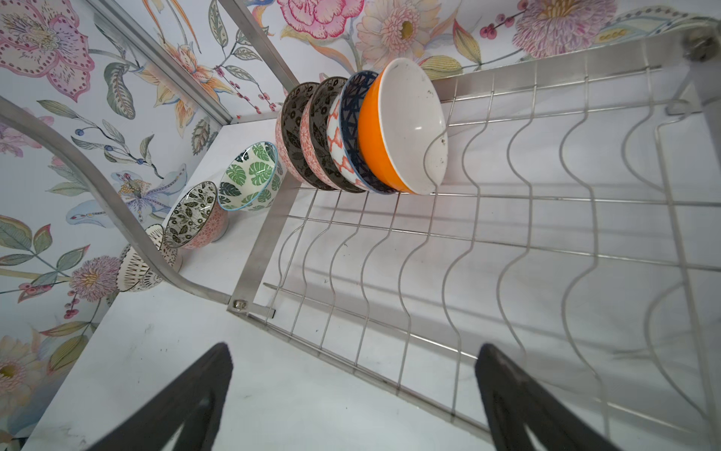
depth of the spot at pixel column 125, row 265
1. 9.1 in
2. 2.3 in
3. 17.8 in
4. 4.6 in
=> 3
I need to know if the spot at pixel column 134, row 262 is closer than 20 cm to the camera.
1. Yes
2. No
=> 2
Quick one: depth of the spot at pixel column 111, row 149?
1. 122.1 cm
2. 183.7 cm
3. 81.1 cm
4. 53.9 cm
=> 4
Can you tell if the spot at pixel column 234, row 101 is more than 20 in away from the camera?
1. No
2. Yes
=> 2
